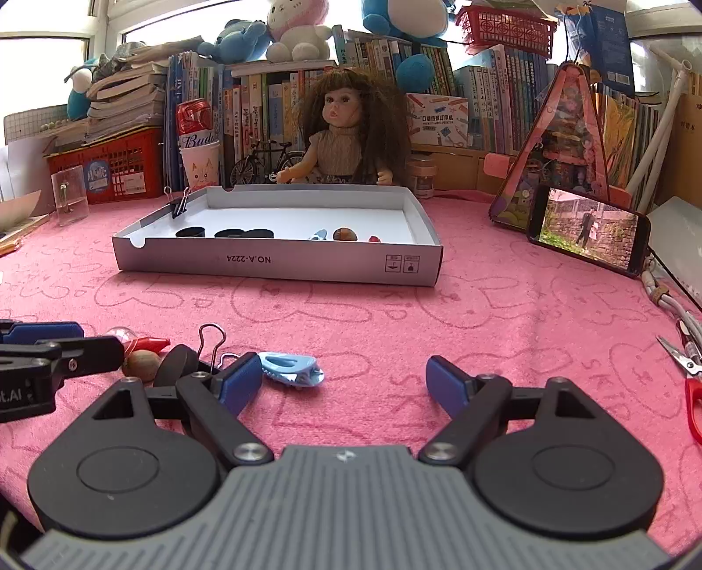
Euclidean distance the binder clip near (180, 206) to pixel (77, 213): 12.1 inches
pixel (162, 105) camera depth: 20.7 inches
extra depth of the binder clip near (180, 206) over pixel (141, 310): 6.4 inches
